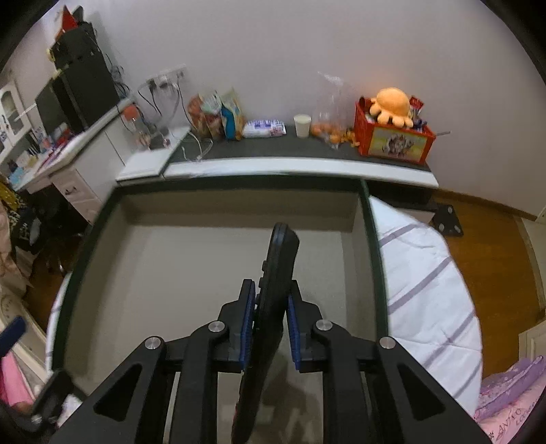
Depth of point [363, 193] from the viewer?
a: 16.3cm b: 10.4cm
-> a
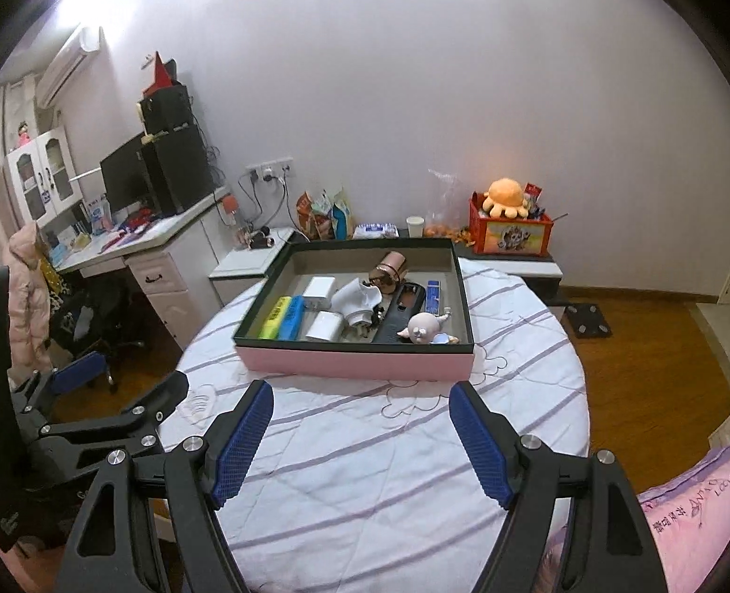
Depth of point [299, 399] from the viewer?
a: 122.1cm b: 77.6cm c: 31.3cm d: 49.2cm
-> c
